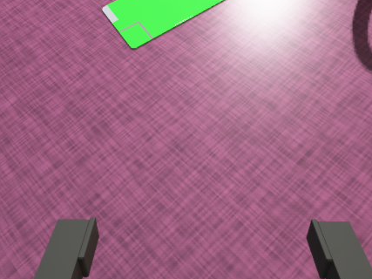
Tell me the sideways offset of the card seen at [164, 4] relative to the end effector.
2.4 cm left to line up with the card seen at [164, 4].
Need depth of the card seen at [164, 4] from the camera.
Close to 27.5 cm.
